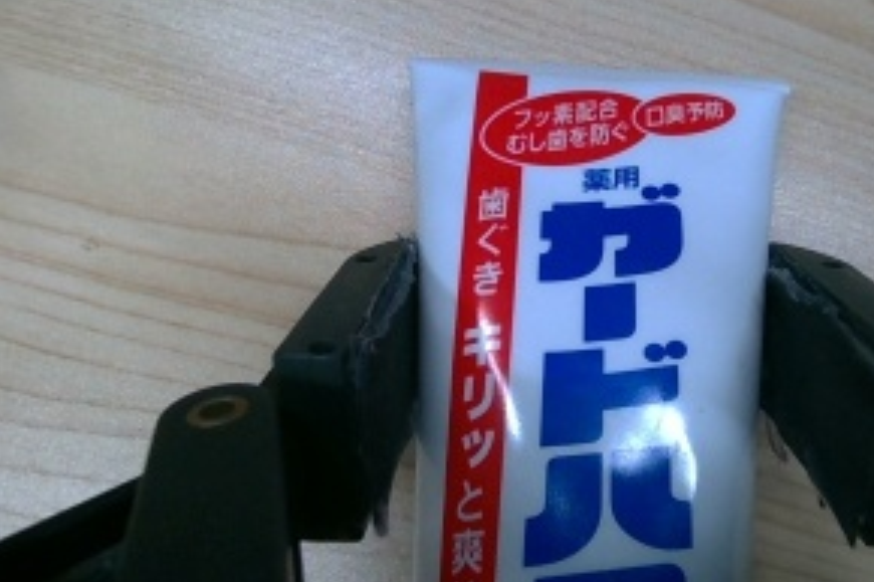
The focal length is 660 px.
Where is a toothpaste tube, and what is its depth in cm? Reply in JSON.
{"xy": [595, 170], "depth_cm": 9.4}
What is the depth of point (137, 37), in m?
0.115
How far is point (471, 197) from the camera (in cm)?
9.3
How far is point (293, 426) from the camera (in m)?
0.067
